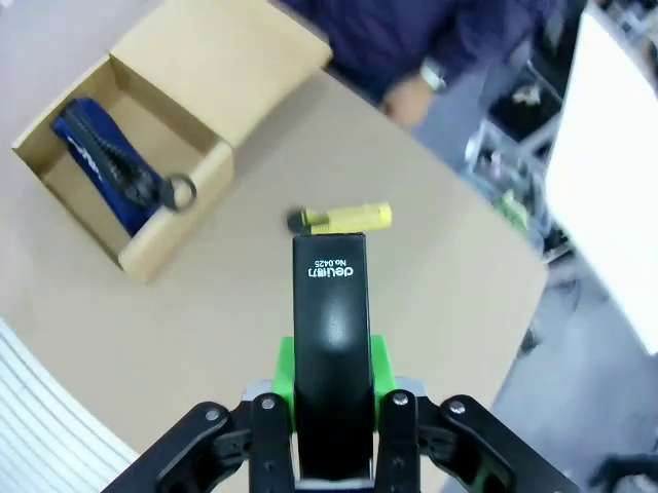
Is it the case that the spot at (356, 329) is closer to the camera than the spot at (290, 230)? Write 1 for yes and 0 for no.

1

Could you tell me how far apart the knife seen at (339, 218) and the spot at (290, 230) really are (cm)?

6.8

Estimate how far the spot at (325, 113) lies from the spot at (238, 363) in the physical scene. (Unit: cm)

37.4

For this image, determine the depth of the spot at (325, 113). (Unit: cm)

53.1

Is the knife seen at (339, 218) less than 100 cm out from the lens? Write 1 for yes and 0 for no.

1

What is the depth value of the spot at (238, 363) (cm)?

43.1

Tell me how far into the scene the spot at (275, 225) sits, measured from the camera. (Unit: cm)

47.8

